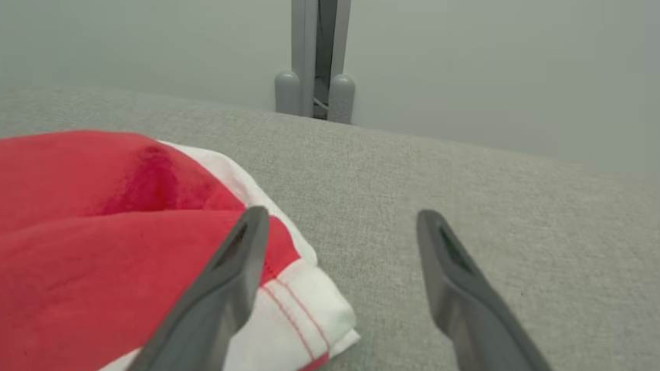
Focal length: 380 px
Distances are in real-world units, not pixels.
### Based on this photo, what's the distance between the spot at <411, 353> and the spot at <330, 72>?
20.2 inches

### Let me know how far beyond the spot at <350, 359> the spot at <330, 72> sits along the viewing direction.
18.0 inches

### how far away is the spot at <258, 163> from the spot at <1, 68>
26.3 inches

